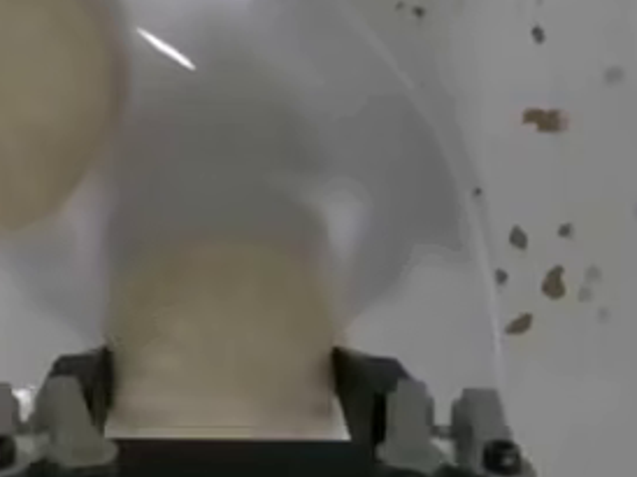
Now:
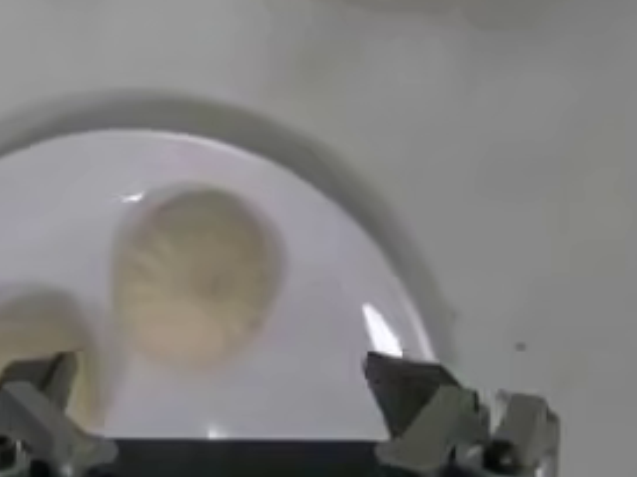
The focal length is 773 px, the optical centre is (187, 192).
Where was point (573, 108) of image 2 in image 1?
out of view
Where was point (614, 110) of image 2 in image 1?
out of view
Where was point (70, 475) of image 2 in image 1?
on the gripper
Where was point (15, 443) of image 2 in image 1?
on the gripper
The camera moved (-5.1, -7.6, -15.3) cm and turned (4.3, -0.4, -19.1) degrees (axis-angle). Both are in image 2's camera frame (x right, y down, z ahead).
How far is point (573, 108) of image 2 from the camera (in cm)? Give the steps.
Match in image 1: out of view, so can't triangulate
Depth: about 43.1 cm
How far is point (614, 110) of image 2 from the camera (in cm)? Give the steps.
Match in image 1: out of view, so can't triangulate
Depth: about 43.4 cm
